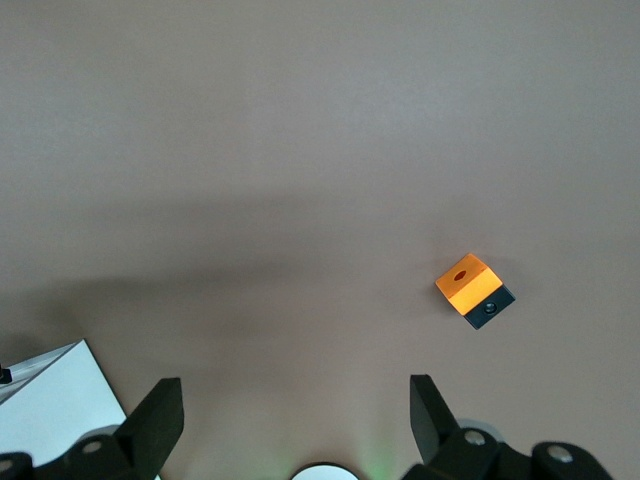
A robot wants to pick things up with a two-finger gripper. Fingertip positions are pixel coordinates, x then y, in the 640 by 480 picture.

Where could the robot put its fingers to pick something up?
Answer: [[451, 311], [500, 272]]

